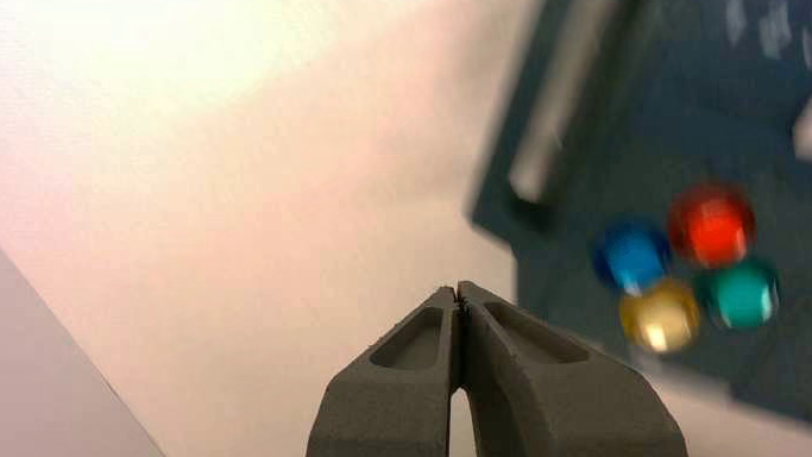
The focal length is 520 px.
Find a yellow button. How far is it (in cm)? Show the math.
Pixel: (660, 315)
Edge pixels: (626, 332), (696, 304)
Size in pixels = √((696 − 626)² + (332 − 304)²) = 75 px
Physical size ≈ 3.3 cm
Distance = focal length × physical size ÷ size in pixels = 520 × 3.3 ÷ 75 = 22.9 cm
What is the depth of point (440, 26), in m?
0.280
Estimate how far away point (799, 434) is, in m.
0.360
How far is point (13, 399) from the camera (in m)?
0.391
